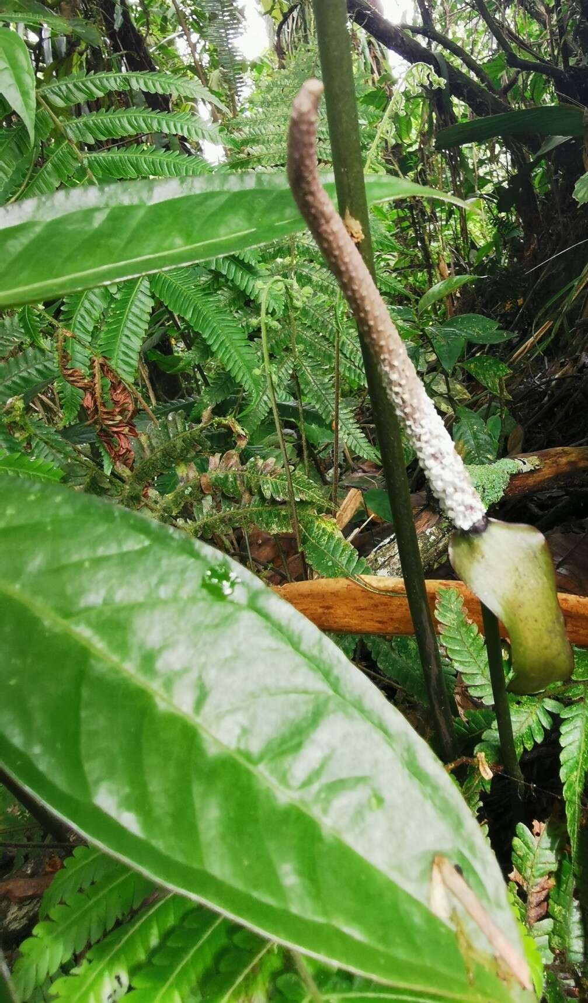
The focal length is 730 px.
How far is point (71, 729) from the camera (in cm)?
26.3
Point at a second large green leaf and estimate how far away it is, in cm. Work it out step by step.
Pixel: (515, 125)
Edge pixels: (437, 135), (581, 115)
Size in the image = √((581 - 437)² + (135 - 115)²) = 145 px
True size ≈ 22.7 cm
Distance = focal length × true size / size in the image = 730 × 22.7 / 145 = 114.3 cm
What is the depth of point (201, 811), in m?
0.252
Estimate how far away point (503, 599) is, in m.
0.325
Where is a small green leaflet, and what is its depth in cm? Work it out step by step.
Pixel: (476, 329)
Edge pixels: (441, 324), (514, 336)
Size in the image = √((514 - 441)² + (336 - 324)²) = 74 px
True size ≈ 8.5 cm
Distance = focal length × true size / size in the image = 730 × 8.5 / 74 = 83.9 cm
